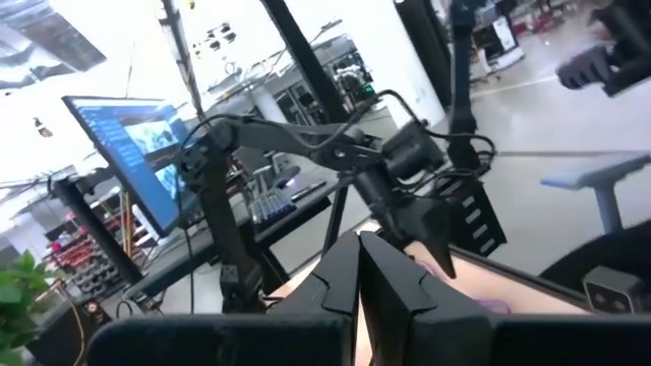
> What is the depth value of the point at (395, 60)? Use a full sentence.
From the lens, the point at (395, 60) is about 4.11 meters away.
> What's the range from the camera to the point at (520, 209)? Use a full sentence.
The distance between the lens and the point at (520, 209) is 2.01 meters.
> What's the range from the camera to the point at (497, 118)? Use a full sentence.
Measured from the camera, the point at (497, 118) is 3.57 meters away.
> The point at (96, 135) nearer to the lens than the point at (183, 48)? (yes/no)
yes
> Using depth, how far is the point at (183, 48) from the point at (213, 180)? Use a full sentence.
The actual distance between the point at (183, 48) and the point at (213, 180) is close to 3.48 meters.
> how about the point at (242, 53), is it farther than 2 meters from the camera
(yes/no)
yes
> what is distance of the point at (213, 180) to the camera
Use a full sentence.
The distance between the lens and the point at (213, 180) is 0.55 meters.
